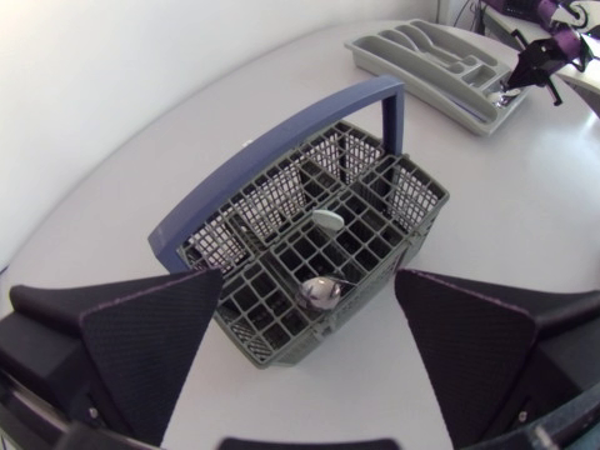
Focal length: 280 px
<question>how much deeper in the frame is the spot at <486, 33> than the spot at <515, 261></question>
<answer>61.3 cm</answer>
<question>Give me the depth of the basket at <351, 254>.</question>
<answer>22.9 cm</answer>
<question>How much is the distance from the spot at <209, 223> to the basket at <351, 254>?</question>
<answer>13.2 cm</answer>
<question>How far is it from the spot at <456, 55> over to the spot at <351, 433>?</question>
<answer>78.3 cm</answer>
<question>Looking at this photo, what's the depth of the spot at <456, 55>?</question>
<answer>53.5 cm</answer>
